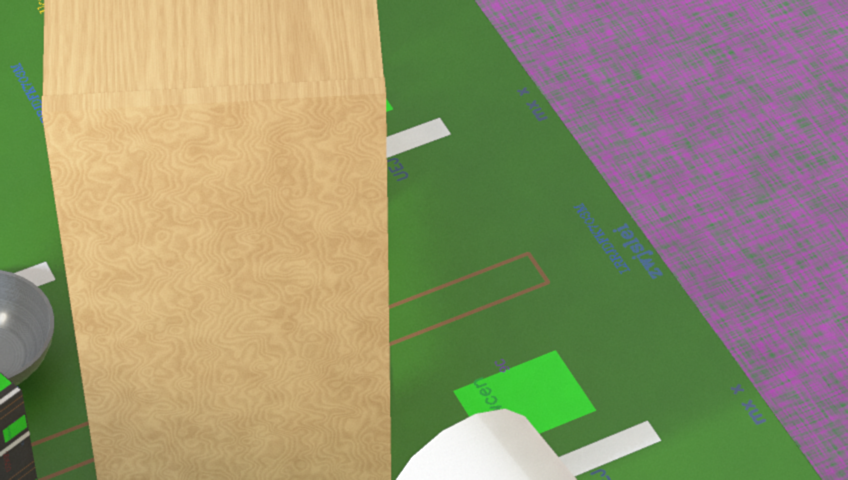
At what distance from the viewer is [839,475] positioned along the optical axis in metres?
3.148

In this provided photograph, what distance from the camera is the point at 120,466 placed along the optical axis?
1.971 m

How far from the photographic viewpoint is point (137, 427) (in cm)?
193.8

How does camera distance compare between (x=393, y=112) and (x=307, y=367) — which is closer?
(x=307, y=367)

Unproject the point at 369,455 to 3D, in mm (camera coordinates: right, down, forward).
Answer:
(-39, 153, 1984)

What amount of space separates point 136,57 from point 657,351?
0.651 metres

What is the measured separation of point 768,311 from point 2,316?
1.306m

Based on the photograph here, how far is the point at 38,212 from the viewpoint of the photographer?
2.316 metres

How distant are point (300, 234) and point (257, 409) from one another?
0.614 feet

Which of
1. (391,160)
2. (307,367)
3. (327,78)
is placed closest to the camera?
(327,78)

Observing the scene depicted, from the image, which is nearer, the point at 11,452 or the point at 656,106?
the point at 11,452

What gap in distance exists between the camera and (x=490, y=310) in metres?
2.249

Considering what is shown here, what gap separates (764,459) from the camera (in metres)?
2.153

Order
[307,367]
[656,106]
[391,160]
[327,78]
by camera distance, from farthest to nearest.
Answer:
1. [656,106]
2. [391,160]
3. [307,367]
4. [327,78]

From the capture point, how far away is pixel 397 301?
2255mm

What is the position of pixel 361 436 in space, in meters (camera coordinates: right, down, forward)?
(-0.044, 0.139, 1.966)

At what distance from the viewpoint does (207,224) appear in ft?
5.841

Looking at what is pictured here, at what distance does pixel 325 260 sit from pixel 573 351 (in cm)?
45.1

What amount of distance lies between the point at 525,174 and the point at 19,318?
0.442 meters

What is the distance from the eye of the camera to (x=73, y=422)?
2.175 metres

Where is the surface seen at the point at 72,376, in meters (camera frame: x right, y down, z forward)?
(-0.278, 0.108, 2.205)

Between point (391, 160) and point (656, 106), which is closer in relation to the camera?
point (391, 160)

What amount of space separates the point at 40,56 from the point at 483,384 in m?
0.525
